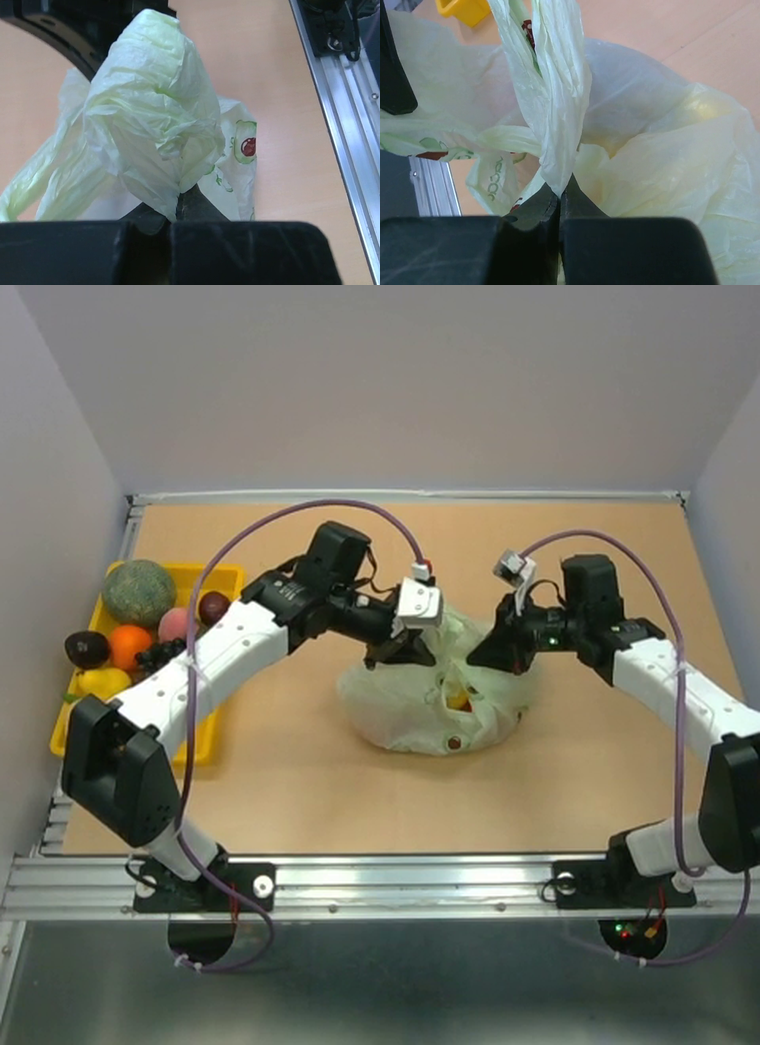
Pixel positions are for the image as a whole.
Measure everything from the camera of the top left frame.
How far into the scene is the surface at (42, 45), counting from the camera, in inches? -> It's 17.3in away.
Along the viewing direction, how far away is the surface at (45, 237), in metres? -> Its depth is about 0.032m.
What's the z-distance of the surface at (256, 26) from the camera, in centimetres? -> I'd say 42.6cm.
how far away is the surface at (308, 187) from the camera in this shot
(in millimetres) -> About 349mm from the camera.
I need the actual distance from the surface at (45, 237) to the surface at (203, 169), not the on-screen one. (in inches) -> My estimate is 3.3in.
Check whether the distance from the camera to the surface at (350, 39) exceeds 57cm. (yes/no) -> no
